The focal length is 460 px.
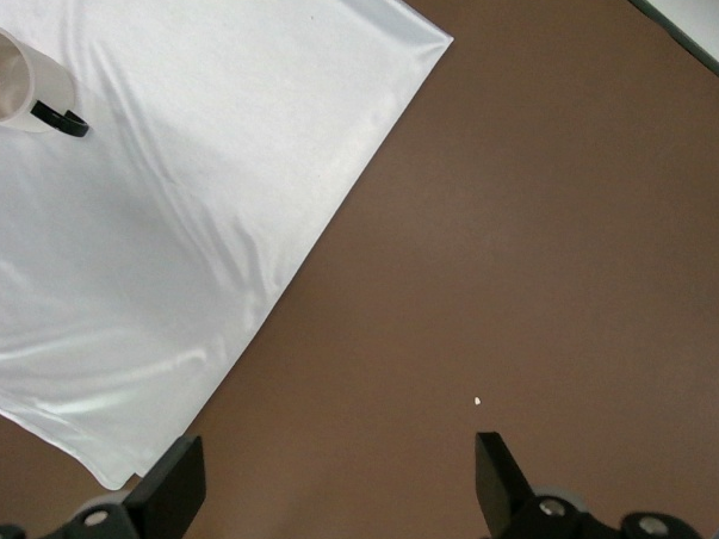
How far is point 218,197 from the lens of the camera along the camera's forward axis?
0.563 m

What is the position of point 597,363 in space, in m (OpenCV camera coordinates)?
(0.330, 0.130, 0.626)

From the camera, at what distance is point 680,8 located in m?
0.565

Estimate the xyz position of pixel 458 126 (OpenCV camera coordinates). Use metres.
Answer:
(0.123, -0.177, 0.570)

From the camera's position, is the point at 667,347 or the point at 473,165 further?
the point at 667,347

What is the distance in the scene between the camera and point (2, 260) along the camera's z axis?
1.833ft

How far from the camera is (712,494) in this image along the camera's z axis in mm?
667

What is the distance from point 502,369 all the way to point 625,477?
0.259 m

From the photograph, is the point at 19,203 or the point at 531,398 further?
the point at 531,398

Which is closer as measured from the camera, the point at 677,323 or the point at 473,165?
the point at 473,165

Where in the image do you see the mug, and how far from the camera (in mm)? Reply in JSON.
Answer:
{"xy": [5, 85], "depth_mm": 460}

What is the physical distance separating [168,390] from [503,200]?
0.491 metres

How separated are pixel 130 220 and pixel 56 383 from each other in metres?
0.228

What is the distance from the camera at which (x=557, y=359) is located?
621mm

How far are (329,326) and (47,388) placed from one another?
0.361m

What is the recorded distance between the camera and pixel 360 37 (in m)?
0.546

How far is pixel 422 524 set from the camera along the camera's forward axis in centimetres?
64.4

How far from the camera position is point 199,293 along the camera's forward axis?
1.895ft
